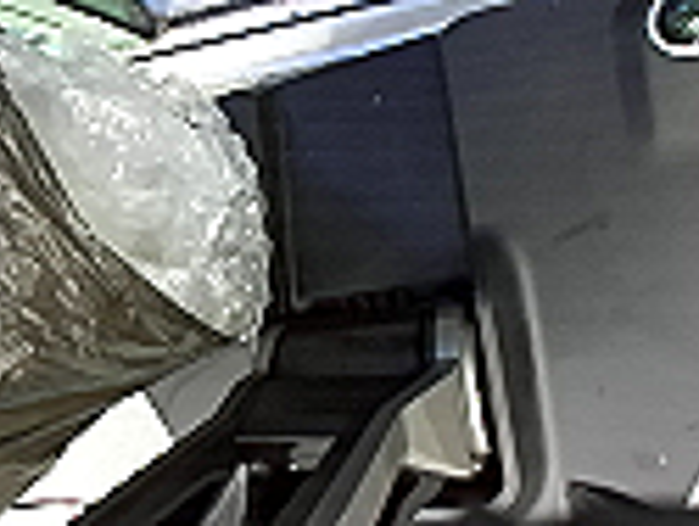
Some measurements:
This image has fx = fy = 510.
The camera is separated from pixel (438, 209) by 44.8 centimeters.
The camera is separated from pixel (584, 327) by 39.2 centimeters.
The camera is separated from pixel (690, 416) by 37.5 centimeters.
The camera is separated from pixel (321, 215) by 51.1 centimeters.
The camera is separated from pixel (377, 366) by 35.4 centimeters.
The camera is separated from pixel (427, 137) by 44.8 centimeters.
